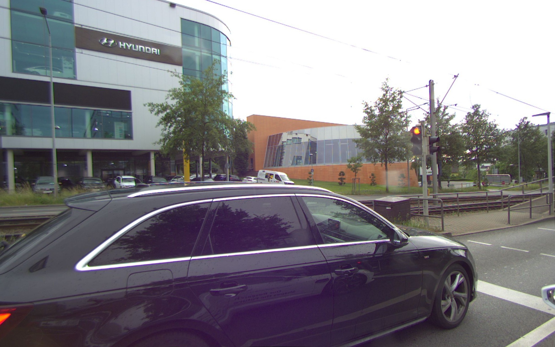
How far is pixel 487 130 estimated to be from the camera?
4643 centimetres

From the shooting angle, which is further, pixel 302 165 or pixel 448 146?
pixel 302 165

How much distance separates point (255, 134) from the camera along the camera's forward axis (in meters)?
63.5

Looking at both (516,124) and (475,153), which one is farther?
(516,124)

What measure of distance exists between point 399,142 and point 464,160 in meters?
20.5

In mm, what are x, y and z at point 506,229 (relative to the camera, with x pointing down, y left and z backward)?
(1531, -6717, -8440)

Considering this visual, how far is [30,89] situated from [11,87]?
134 centimetres

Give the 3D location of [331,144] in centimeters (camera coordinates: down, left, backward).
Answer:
(-742, -1280, -7066)

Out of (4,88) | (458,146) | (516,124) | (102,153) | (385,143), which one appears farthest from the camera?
(516,124)

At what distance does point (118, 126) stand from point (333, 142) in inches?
1828

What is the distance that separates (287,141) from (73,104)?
37.9 meters

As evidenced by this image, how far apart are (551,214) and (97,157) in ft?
170

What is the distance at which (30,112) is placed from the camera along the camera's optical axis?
26.6 metres

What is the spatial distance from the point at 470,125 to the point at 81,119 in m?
56.2

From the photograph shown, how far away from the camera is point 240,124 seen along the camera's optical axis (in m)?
26.1

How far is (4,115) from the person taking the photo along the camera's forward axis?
6408cm

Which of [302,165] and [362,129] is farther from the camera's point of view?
[302,165]

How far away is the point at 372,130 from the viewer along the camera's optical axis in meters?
35.7

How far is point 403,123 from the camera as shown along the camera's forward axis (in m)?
36.2

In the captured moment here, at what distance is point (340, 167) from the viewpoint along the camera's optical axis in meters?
53.0

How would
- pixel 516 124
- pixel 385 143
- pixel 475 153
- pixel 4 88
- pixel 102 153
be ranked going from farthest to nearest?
pixel 516 124 → pixel 475 153 → pixel 102 153 → pixel 385 143 → pixel 4 88

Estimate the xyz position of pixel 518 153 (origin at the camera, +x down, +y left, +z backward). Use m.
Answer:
(-4.34, -50.00, -59.57)

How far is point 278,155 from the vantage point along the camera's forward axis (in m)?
60.1
